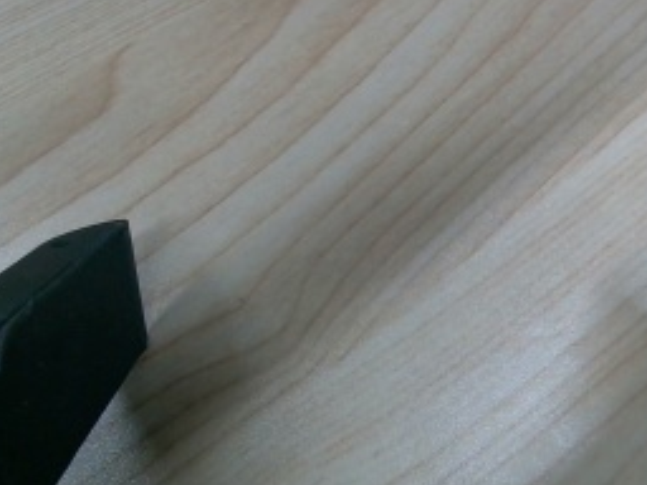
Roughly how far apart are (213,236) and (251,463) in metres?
0.044

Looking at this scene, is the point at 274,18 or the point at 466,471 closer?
the point at 466,471

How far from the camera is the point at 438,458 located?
0.094m

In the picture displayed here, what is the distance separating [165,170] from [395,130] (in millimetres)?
51

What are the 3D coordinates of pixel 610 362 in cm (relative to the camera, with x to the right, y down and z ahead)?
(5.3, 2.2, 9.8)

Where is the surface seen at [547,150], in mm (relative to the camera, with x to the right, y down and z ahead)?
(50, -20, 118)

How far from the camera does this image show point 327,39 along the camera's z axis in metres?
0.135

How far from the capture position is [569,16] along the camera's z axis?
0.135 m

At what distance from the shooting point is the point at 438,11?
13.8 centimetres

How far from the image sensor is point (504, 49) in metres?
0.131

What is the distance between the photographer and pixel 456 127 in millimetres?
122

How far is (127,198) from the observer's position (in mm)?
119

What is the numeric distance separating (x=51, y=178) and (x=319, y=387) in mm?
74

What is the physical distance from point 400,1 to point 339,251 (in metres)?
0.072

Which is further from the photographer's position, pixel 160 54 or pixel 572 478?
pixel 160 54

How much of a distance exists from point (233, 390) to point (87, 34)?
0.319 ft

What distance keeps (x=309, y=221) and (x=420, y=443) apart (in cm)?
4.8

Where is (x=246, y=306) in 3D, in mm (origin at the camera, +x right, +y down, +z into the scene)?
(-15, 12, 107)

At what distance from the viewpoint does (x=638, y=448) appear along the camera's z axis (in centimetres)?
9.2

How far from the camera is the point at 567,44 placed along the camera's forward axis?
131mm
